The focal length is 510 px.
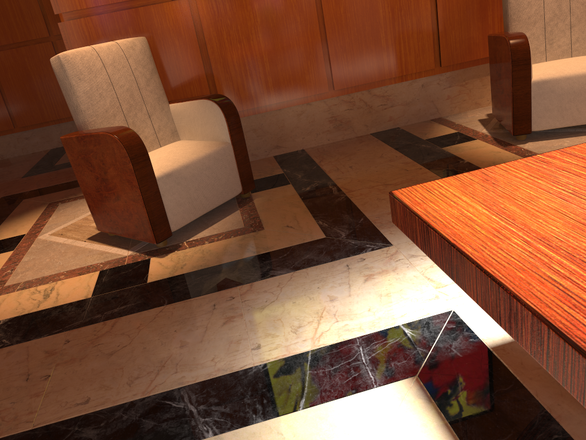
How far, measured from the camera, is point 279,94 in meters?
3.45

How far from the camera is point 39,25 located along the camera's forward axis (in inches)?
195

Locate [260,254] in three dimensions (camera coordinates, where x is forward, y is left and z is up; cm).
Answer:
(223, 14, -24)

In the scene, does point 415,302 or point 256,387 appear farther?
point 415,302

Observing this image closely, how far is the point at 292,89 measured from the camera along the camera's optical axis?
346 centimetres

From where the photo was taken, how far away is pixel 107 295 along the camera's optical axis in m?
2.12

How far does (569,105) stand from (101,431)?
2.79m

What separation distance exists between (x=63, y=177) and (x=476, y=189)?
3.77 metres

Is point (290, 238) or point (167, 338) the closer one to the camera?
point (167, 338)

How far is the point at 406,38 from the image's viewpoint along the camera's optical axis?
11.5 feet

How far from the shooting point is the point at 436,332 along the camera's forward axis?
1.53m

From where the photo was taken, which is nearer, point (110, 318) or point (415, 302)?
point (415, 302)

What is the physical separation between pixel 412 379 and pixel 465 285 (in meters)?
0.56

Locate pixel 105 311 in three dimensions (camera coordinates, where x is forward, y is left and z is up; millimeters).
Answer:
(2005, 743, -443)

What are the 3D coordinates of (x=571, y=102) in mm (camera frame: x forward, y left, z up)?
(2833, -1556, 541)

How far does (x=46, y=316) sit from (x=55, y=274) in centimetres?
40

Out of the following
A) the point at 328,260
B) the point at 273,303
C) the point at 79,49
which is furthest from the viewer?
the point at 79,49

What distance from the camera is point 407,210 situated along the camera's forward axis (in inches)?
44.2

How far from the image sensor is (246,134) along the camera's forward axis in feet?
11.6

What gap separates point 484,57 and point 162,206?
2.59 meters

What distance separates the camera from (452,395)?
4.26ft

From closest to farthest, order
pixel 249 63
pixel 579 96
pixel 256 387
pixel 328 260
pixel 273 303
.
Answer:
pixel 256 387 → pixel 273 303 → pixel 328 260 → pixel 579 96 → pixel 249 63

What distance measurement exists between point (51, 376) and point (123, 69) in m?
1.63
